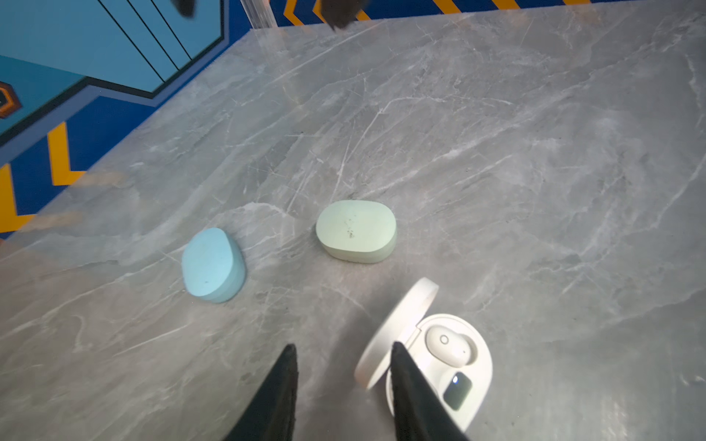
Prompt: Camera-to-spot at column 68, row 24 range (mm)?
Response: 352 millimeters

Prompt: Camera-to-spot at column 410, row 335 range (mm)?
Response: 133 millimeters

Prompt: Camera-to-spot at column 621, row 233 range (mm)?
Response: 156 millimeters

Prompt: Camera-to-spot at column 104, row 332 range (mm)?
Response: 210 millimeters

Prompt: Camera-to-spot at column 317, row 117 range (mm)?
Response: 305 millimeters

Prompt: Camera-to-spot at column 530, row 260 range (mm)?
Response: 160 millimeters

